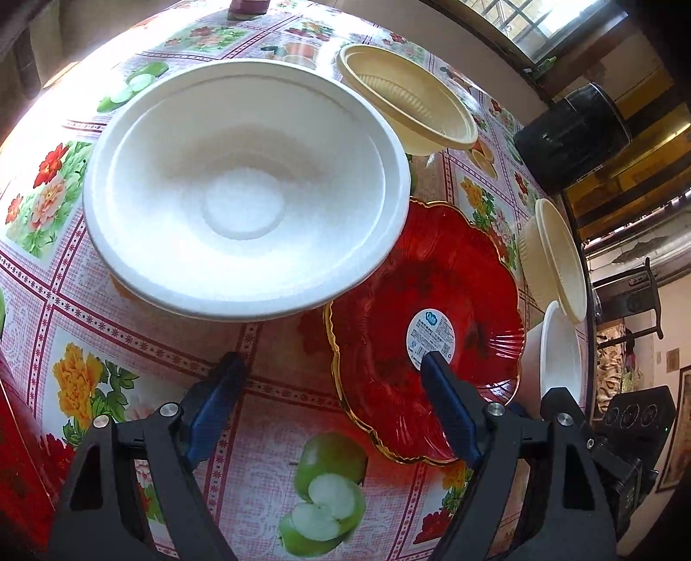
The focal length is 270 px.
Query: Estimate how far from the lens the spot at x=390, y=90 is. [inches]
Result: 8.9 inches.
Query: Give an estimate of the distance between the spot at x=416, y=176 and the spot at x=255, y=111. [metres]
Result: 0.140 metres.
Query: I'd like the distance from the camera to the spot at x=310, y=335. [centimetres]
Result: 13.9 centimetres.
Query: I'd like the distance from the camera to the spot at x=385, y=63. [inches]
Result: 8.0 inches.
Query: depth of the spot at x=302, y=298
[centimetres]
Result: 8.5 centimetres.
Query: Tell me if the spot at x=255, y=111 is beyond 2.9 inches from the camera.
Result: Yep.
